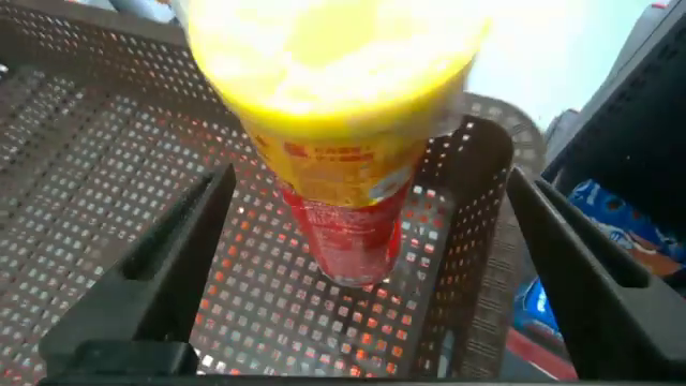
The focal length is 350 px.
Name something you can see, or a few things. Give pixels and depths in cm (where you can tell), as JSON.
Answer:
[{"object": "yellow lid", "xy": [333, 48]}, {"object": "red chip can", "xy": [345, 204], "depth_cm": 10.5}]

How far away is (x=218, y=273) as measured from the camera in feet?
0.939

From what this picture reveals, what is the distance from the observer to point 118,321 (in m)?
0.068

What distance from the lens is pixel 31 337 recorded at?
10.80 inches

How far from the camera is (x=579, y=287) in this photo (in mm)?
89
